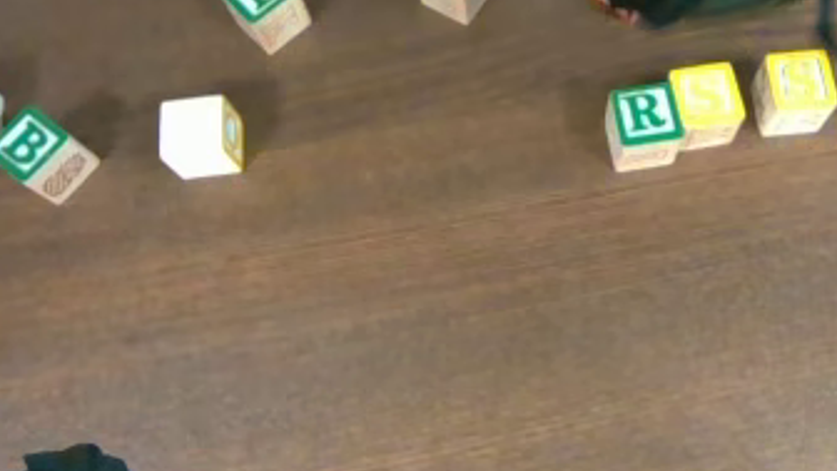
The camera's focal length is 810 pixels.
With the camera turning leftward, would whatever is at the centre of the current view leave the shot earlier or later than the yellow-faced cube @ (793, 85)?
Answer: later
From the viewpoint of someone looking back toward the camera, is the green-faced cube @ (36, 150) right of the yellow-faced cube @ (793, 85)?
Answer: yes
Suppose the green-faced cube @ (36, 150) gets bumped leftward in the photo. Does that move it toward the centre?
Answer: no
